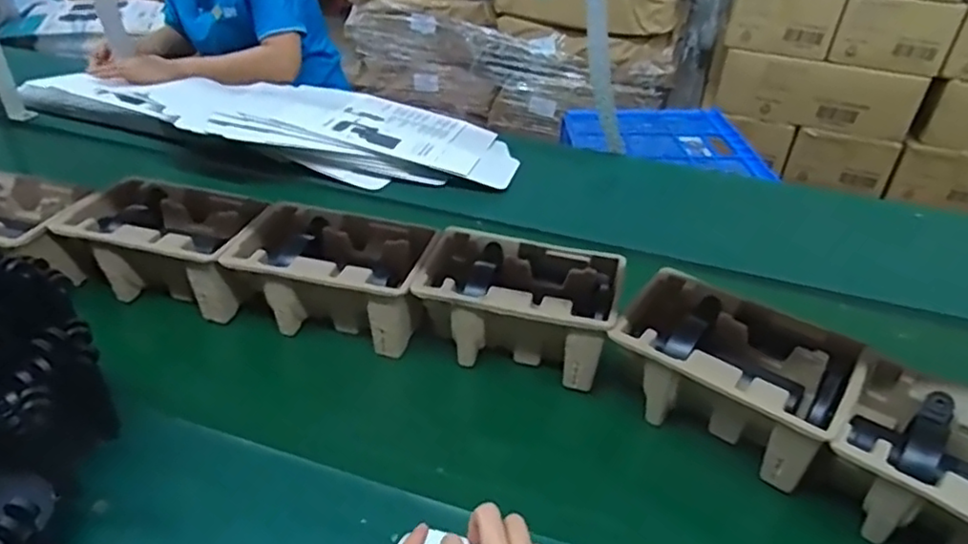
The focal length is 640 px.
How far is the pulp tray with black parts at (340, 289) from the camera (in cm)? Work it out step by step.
Endpoints: (219, 263), (416, 299)
Real span ≈ 24.6 cm
Span in the image = √((416 − 219)² + (299 − 263)²) = 200 px
Distance from the camera = focal length × real span / span in the image = 640 × 24.6 / 200 = 78.7 cm
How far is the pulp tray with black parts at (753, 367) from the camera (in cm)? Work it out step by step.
Endpoints: (622, 317), (840, 427)
Real span ≈ 25.3 cm
Span in the image = √((840 − 622)² + (427 − 317)²) = 244 px
Distance from the camera = focal length × real span / span in the image = 640 × 25.3 / 244 = 66.4 cm
